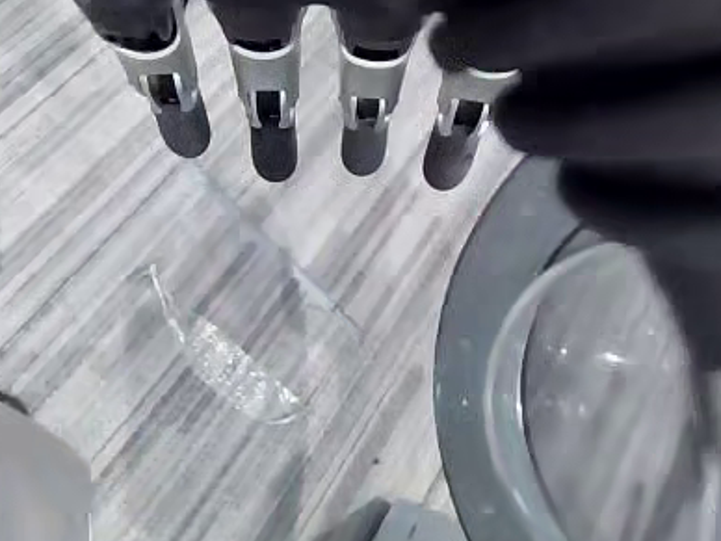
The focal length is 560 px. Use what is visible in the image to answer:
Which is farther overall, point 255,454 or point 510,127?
point 255,454

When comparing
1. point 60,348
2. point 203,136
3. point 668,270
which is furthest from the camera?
point 60,348

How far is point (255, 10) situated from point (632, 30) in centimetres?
5.6

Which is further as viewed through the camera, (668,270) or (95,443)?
(95,443)

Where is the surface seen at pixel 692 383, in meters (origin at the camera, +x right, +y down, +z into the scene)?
(0.085, 0.029, 0.144)

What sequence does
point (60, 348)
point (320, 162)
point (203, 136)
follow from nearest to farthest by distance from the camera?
point (203, 136) < point (60, 348) < point (320, 162)

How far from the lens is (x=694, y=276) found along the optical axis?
106 mm

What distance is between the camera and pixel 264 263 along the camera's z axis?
0.645 meters

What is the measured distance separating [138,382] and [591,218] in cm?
54.0

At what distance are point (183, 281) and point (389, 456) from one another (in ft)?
1.091

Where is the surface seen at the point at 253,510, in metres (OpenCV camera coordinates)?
(-0.115, 0.257, 0.611)

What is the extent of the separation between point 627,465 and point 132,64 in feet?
0.726

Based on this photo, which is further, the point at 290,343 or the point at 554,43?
the point at 290,343

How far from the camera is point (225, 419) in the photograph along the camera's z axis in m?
0.604

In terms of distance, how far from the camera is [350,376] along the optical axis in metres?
0.689

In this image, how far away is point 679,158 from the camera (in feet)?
0.285

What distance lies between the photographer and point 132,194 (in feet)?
1.895

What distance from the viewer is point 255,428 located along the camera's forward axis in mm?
619

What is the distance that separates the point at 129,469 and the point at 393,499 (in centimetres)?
31.8

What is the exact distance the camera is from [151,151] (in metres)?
0.591

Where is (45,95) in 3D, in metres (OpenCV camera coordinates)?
(-0.301, -0.167, 0.546)

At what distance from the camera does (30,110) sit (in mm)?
538

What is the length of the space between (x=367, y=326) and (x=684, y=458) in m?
0.512
